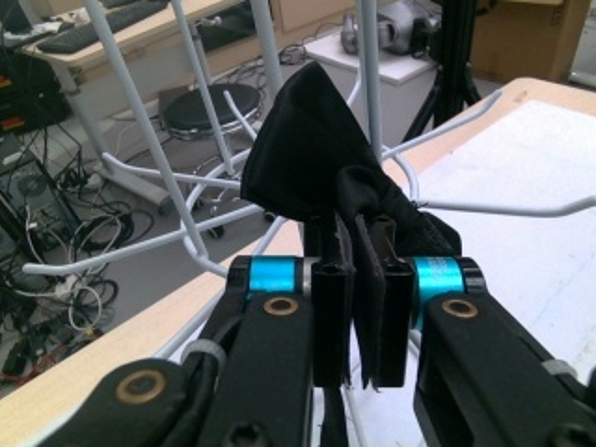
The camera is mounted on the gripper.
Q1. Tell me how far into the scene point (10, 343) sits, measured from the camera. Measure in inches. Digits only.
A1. 49.8

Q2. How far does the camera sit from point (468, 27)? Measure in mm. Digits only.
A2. 1303

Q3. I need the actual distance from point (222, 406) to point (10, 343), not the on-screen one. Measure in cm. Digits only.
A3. 154.3

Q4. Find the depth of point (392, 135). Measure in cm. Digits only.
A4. 182.8

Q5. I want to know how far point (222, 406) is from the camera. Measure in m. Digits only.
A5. 0.051

